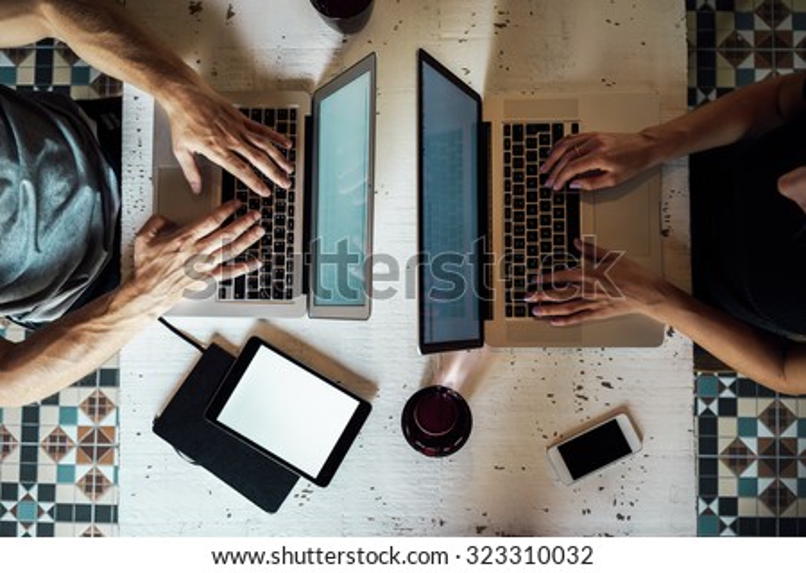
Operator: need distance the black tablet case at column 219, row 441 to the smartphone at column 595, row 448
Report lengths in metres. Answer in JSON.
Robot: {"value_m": 0.52}
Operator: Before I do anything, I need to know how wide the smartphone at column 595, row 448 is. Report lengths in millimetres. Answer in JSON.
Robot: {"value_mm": 58}
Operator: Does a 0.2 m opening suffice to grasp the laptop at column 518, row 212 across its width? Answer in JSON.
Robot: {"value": false}
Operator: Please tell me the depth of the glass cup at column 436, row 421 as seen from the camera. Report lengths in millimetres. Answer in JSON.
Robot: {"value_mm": 1523}
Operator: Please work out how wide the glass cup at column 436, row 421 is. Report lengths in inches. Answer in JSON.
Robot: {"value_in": 4}
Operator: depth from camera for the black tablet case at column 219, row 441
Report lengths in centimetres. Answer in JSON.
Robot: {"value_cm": 155}
